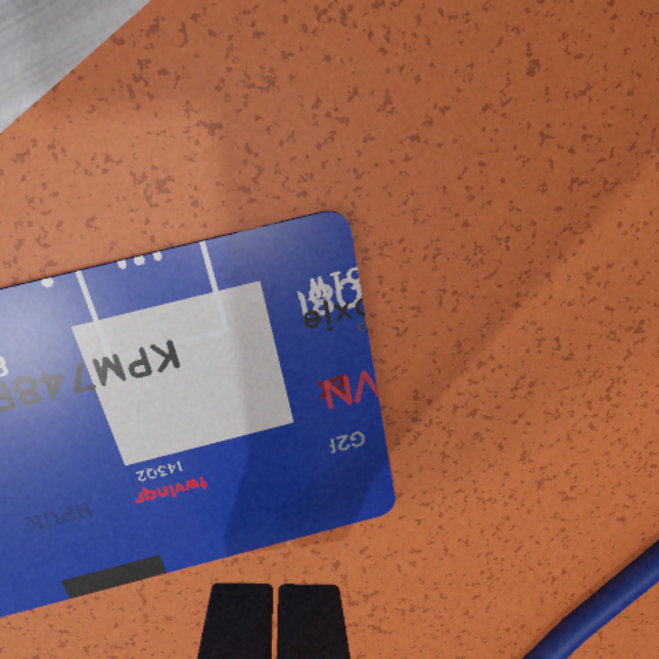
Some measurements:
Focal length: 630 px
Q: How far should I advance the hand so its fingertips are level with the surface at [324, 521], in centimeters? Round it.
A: 1 centimeter.
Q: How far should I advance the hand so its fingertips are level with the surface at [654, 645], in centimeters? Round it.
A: 3 centimeters.
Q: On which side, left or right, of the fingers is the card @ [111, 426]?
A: Left.
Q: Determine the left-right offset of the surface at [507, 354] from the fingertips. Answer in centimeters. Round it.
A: Right: 4 centimeters.
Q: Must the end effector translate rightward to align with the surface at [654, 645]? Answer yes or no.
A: Yes.
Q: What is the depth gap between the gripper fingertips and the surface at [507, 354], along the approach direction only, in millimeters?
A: 6 millimeters.
